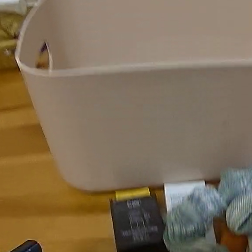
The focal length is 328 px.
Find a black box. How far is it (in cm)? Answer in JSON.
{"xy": [140, 231], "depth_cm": 19.7}
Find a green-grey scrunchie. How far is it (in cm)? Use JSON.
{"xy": [216, 231], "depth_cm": 19.4}
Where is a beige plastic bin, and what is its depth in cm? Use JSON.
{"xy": [203, 82], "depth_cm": 17.4}
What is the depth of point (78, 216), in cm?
24.3
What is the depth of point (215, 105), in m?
0.19
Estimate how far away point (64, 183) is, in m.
0.27
